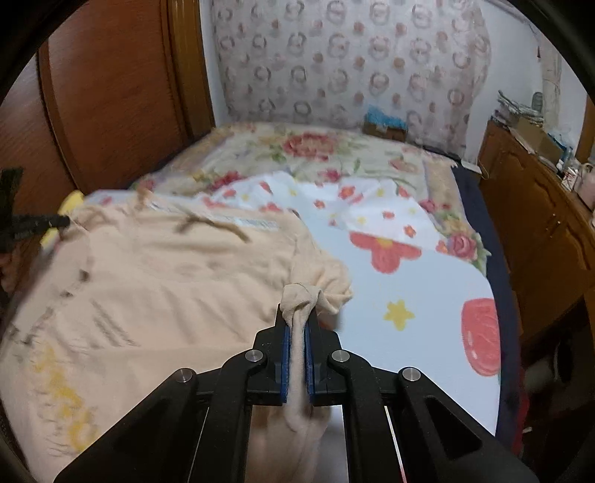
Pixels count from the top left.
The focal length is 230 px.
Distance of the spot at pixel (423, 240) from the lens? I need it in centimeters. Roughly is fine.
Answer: 43 centimeters.
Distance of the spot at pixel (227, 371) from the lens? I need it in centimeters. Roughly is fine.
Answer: 7 centimeters.
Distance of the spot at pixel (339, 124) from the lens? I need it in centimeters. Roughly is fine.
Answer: 160 centimeters.
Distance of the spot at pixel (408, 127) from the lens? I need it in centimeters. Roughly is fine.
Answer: 141 centimeters.
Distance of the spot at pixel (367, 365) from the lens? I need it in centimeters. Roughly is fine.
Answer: 7 centimeters.
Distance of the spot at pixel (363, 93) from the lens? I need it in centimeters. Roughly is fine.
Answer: 135 centimeters.
